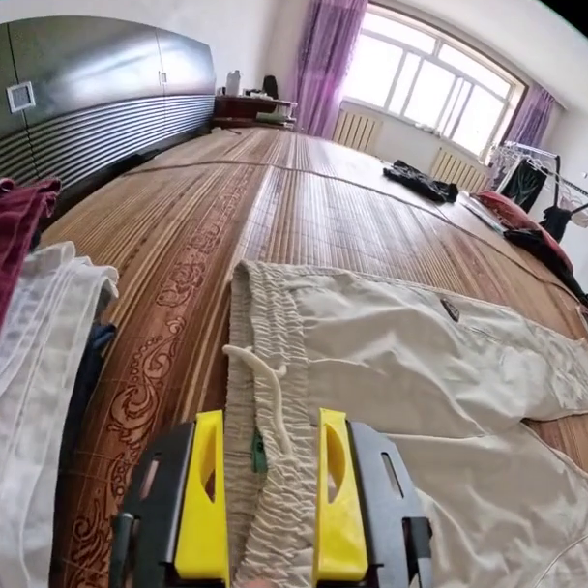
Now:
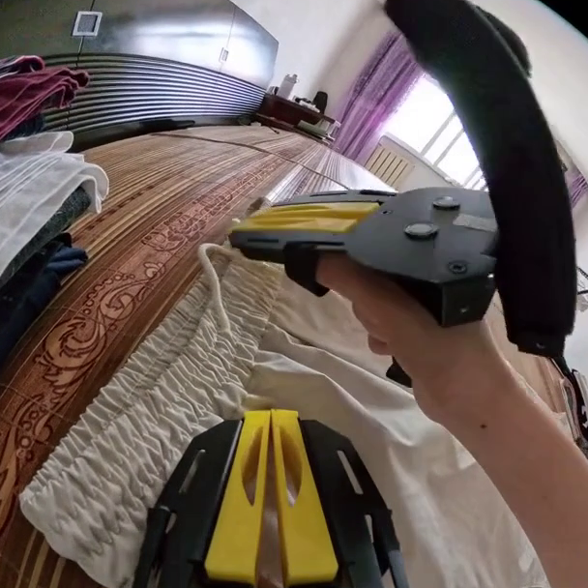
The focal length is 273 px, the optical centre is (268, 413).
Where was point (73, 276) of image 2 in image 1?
[110, 347]
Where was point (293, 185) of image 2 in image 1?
[270, 192]
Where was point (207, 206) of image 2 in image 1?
[200, 247]
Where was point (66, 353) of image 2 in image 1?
[130, 416]
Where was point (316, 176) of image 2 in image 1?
[289, 173]
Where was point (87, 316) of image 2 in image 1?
[137, 383]
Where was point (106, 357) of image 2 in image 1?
[163, 409]
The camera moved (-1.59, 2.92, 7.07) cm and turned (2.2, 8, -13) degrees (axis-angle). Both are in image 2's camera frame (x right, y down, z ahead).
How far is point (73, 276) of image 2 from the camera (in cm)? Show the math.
Same point in image 1: (110, 347)
Lens distortion: too large to triangulate
Estimated depth ≈ 25.9 cm
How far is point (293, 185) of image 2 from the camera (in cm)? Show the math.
Same point in image 1: (270, 192)
Lens distortion: too large to triangulate
Estimated depth ≈ 63.2 cm
